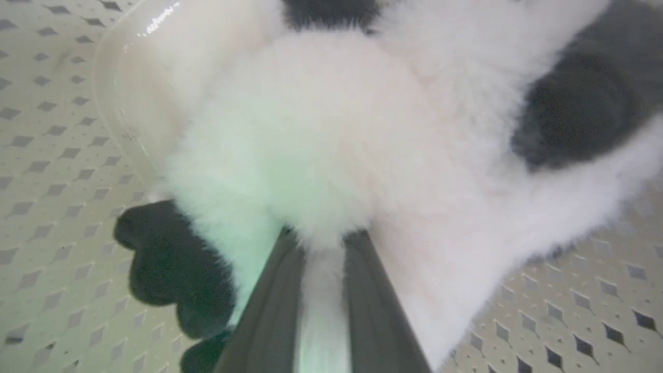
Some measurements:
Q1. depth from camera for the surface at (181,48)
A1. 13.8 cm

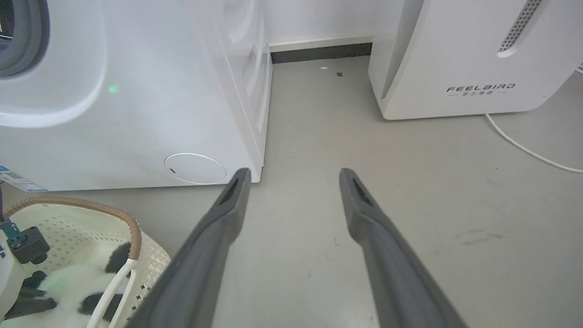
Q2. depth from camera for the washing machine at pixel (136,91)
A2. 28.7 cm

